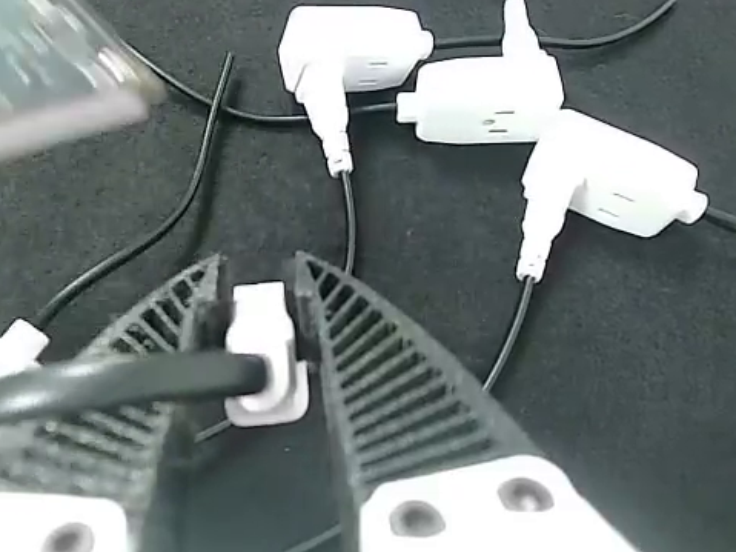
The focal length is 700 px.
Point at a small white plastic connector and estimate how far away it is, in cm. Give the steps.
Pixel: (475, 99)
Endpoints: (431, 140), (543, 52)
Apparent size = √((543 - 431)² + (140 - 52)²) = 142 px
Actual size ≈ 5.0 cm
Depth = focal length · actual size / apparent size = 700 · 5.0 / 142 = 24.6 cm
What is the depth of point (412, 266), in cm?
23.2
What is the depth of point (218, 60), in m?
0.28
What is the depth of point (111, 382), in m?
0.09
